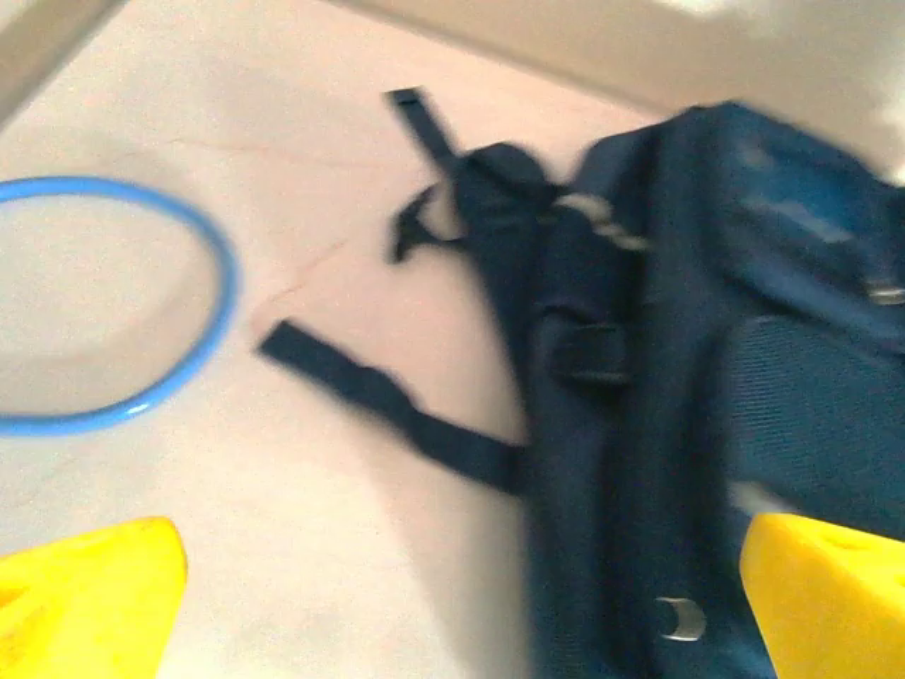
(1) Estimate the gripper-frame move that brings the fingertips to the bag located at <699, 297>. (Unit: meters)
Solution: Right by 0.112 meters / down by 0.023 meters / forward by 0.174 meters
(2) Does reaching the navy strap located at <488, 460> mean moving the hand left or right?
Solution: Right
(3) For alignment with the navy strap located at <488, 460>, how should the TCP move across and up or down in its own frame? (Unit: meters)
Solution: Right by 0.015 meters / down by 0.108 meters
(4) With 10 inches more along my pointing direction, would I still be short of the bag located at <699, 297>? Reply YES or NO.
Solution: NO
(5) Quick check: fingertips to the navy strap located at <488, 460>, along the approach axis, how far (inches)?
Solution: 6.4 inches
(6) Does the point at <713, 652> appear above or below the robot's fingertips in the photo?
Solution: Below
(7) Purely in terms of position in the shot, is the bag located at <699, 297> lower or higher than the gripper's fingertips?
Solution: Higher
